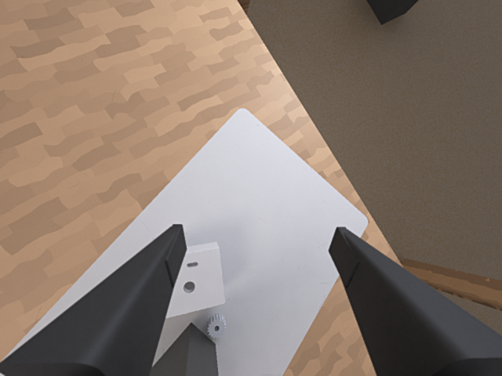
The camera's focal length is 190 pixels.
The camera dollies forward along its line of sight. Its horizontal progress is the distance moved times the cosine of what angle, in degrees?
Around 74°
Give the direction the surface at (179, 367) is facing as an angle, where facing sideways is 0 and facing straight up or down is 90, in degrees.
Around 0°
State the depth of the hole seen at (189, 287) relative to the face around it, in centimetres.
Around 1.0 cm
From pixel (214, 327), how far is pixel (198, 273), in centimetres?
Around 8.5 cm
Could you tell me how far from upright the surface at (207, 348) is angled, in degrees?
Around 0°
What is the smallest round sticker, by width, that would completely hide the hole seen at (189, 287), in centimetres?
Around 1.2 cm
